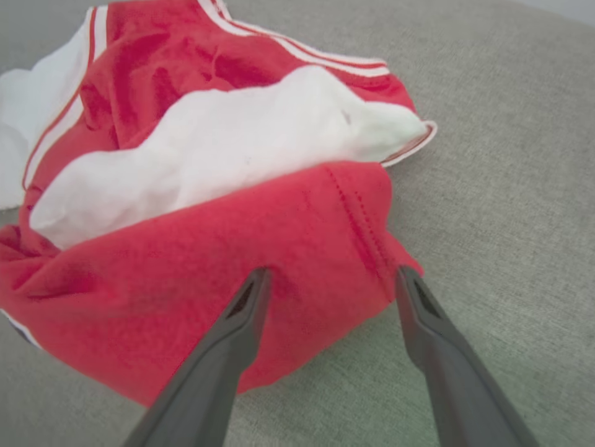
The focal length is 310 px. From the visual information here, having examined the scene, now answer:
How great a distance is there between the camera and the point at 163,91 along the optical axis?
0.621 ft

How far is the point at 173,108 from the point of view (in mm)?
133

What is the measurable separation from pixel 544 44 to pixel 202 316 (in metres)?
0.286

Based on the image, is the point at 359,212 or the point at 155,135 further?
the point at 155,135

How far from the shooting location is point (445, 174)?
0.168 meters

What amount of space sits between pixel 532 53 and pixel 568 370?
0.209m

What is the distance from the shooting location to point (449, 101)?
189 millimetres

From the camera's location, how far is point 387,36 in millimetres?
225

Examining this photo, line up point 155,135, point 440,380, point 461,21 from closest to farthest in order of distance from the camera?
point 440,380
point 155,135
point 461,21

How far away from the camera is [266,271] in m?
0.105

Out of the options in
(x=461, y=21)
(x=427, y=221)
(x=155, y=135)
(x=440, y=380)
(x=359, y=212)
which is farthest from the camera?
(x=461, y=21)

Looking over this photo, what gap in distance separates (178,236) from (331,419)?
0.342ft

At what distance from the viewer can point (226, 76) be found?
0.600 feet

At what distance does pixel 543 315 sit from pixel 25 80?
1.247ft

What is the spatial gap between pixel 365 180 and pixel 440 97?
0.429ft

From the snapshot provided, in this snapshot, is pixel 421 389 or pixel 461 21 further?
pixel 461 21

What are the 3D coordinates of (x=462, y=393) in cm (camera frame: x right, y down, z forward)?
(3.4, 3.5, 6.1)

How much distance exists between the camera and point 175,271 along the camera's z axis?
106 mm

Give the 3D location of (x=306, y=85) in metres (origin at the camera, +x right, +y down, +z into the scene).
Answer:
(0.003, -0.051, 0.114)

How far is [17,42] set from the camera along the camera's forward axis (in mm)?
312

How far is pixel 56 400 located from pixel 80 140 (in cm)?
14.5

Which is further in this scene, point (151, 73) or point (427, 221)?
point (151, 73)

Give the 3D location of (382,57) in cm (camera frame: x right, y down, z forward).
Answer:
(6.1, -11.8, 21.3)
